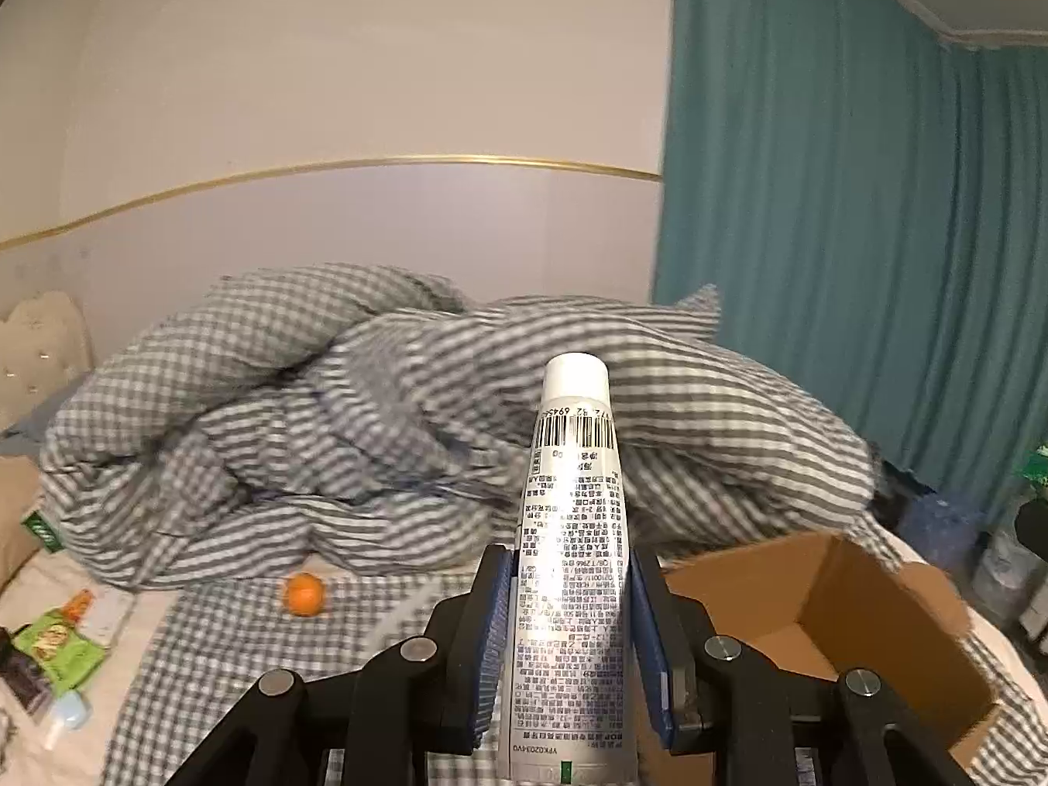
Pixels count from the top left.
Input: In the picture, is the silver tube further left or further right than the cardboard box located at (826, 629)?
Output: left
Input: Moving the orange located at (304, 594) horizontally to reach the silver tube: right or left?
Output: right
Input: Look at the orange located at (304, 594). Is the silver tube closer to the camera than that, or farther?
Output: closer
